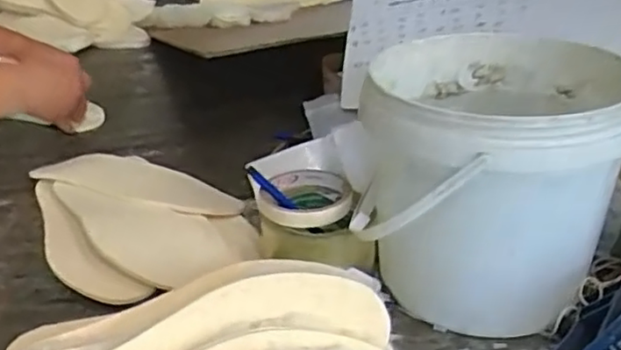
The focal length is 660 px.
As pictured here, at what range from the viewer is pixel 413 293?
21.98 inches

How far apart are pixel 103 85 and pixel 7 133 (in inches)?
9.78

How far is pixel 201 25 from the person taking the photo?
1192 millimetres

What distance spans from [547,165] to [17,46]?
2.724 feet

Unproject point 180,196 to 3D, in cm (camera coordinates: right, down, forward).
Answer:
(-14.0, 2.3, 69.7)

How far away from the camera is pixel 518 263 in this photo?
1.651 feet

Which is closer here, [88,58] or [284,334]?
[284,334]

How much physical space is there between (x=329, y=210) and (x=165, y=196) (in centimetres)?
20.0

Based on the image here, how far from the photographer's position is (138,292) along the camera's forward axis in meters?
0.567

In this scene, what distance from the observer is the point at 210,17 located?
118.5 cm

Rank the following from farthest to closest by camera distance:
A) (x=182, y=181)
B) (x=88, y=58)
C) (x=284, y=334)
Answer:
(x=88, y=58)
(x=182, y=181)
(x=284, y=334)

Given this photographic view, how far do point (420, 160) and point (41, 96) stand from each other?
0.520m

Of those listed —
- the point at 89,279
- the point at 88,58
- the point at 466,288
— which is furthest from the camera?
the point at 88,58

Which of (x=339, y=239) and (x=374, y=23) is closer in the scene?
(x=339, y=239)

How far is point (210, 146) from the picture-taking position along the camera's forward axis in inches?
34.84

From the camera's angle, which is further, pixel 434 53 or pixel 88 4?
pixel 88 4

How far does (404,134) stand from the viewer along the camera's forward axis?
0.485 metres

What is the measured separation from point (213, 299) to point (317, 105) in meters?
0.348

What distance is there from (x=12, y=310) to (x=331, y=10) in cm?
106.3

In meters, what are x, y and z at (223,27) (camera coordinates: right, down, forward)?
(-0.154, -0.259, 1.156)

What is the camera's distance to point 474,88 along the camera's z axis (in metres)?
0.639

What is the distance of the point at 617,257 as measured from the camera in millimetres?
601

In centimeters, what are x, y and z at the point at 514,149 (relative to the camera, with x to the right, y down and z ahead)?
(13.5, -1.7, 44.3)
